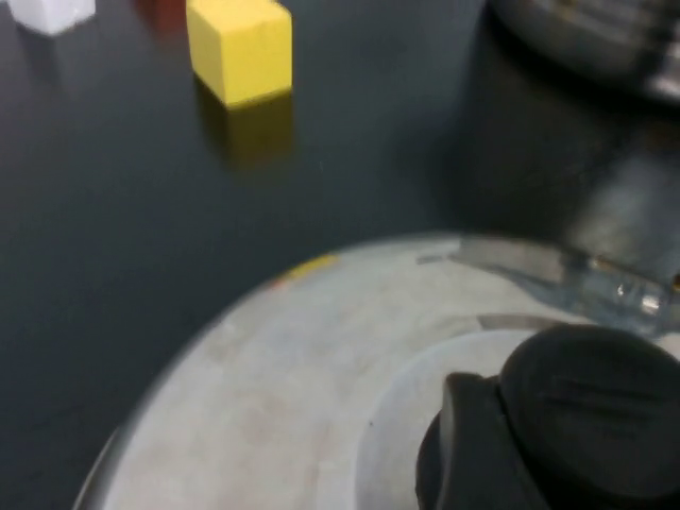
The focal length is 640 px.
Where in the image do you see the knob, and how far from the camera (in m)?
(600, 408), 0.093 m

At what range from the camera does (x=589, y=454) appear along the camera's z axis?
0.286ft

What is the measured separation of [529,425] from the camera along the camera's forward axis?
0.09 metres

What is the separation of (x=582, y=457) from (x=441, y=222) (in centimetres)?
17.9

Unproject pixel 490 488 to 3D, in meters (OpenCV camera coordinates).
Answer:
(0.018, 0.027, 0.076)

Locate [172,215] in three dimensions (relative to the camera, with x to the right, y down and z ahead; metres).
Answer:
(-0.065, -0.019, 0.257)

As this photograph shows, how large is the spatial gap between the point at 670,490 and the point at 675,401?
1.7 centimetres

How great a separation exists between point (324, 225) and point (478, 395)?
0.533 feet

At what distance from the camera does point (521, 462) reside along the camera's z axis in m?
0.08

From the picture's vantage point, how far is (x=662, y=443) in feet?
0.29

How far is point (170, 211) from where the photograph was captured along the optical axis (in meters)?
0.26

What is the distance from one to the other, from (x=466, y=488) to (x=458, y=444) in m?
0.01

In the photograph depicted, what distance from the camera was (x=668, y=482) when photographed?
0.08m

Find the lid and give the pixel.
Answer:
[309, 372]

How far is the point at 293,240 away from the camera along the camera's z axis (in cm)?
24.9

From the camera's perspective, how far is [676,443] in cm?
8.9
